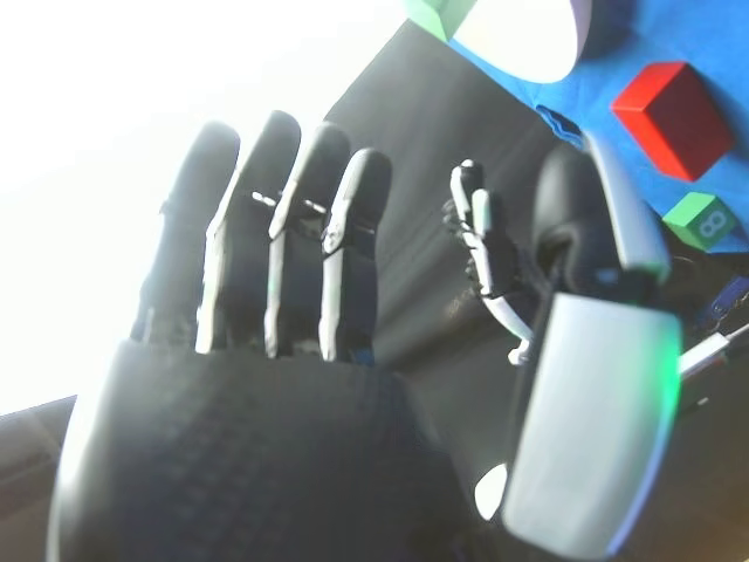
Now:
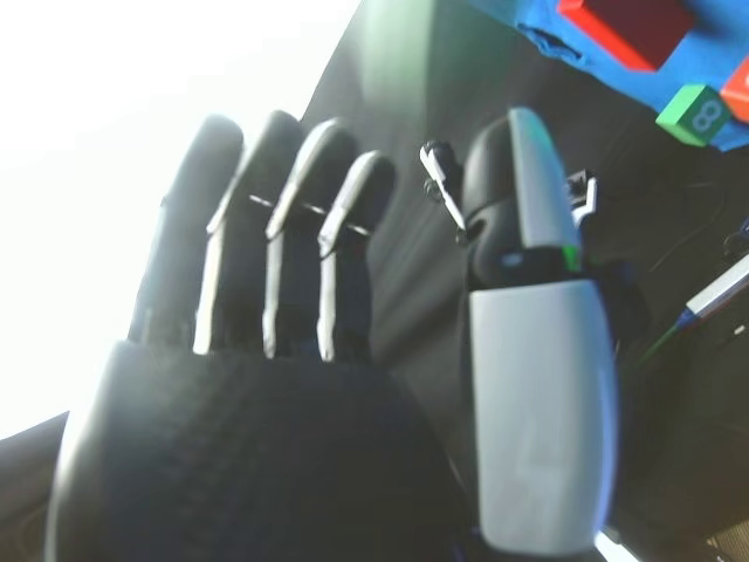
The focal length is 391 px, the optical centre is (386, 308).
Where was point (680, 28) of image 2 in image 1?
[719, 148]
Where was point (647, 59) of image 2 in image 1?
[687, 169]
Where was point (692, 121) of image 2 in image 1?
[699, 226]
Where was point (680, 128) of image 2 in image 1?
[687, 230]
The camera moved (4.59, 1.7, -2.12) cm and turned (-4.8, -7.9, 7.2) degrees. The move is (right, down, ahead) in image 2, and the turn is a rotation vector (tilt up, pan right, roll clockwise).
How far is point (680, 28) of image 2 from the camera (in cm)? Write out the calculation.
Match in image 1: (719, 148)
Lens distortion: too large to triangulate
Estimated depth ≈ 20.0 cm
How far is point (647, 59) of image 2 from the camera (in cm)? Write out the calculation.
Match in image 1: (687, 169)
Lens distortion: too large to triangulate
Estimated depth ≈ 20.5 cm
